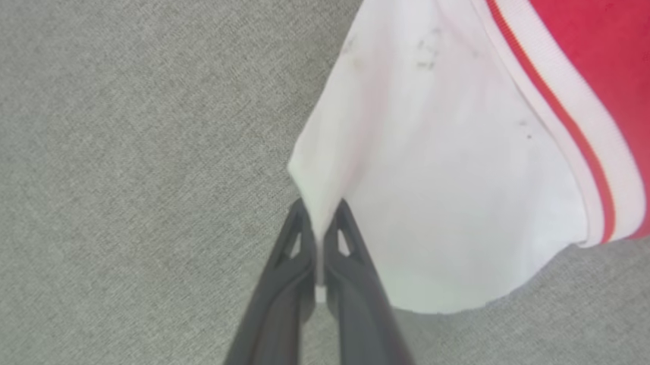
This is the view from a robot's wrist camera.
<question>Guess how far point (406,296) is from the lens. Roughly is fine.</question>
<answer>Approx. 14 cm.</answer>
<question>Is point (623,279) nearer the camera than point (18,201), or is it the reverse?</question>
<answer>Point (623,279).</answer>
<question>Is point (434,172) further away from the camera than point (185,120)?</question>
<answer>No.</answer>
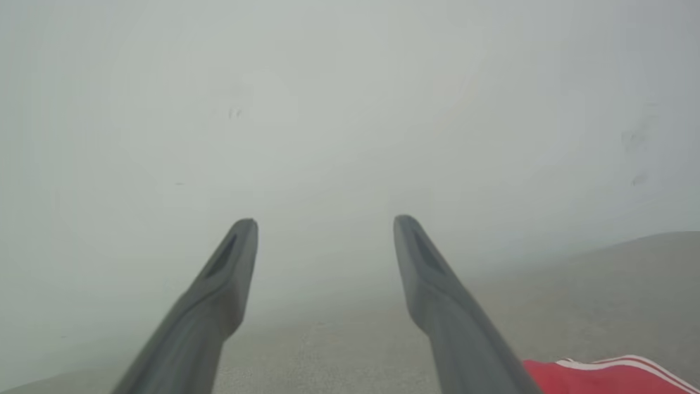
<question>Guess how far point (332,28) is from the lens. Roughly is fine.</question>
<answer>Approx. 51 cm.</answer>
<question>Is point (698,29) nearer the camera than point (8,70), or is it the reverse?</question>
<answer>Point (8,70).</answer>
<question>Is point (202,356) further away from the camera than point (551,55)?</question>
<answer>No.</answer>
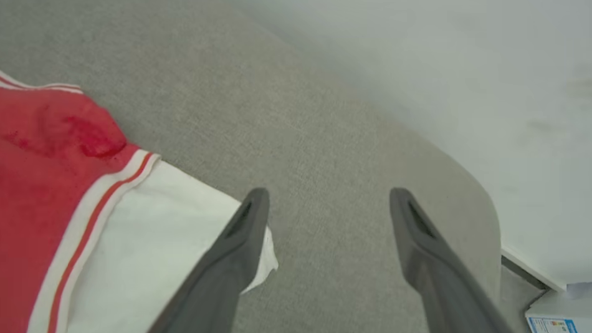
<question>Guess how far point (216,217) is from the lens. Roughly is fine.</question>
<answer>Approx. 21 cm.</answer>
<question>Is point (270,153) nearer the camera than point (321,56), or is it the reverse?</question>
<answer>Point (270,153).</answer>
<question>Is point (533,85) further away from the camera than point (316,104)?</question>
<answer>Yes.</answer>
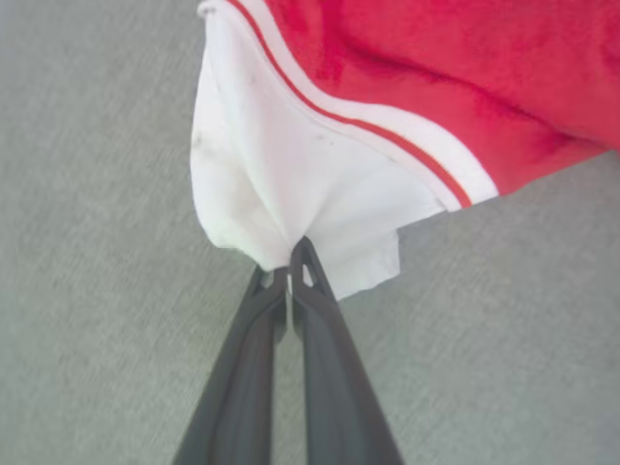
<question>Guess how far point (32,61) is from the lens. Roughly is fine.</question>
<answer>Approx. 18 cm.</answer>
